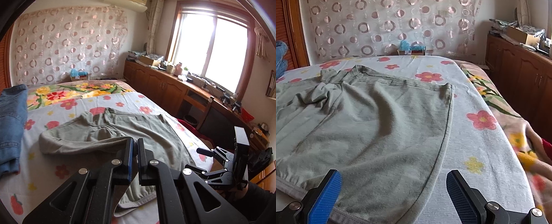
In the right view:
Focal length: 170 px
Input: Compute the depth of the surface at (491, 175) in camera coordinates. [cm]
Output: 16.7 centimeters
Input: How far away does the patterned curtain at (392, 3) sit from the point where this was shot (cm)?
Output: 172.5 centimeters
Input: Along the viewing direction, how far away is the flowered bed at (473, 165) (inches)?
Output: 7.0 inches
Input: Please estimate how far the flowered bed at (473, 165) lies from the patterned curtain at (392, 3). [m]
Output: 2.040 meters
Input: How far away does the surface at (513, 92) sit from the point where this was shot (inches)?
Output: 58.5 inches
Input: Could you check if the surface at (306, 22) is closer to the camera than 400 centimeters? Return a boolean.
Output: True
